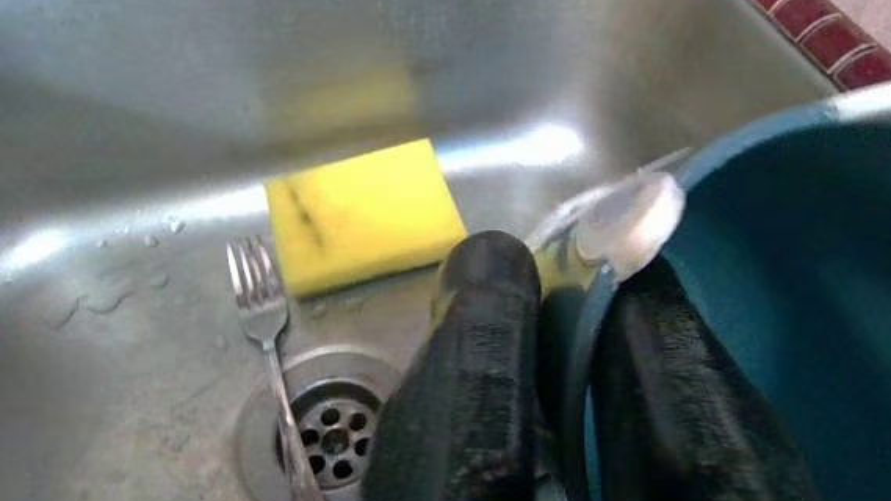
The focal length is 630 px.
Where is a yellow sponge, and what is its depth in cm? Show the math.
Pixel: (370, 215)
Edges: (276, 240), (450, 195)
Apparent size = sqrt((450 - 276)^2 + (240 - 195)^2) = 180 px
True size: about 9.0 cm
Depth = focal length * true size / apparent size = 630 * 9.0 / 180 = 31.5 cm
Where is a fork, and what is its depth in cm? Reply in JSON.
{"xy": [259, 291], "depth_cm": 32.1}
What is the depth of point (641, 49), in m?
0.303
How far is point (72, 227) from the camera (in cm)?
31.4
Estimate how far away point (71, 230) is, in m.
0.314
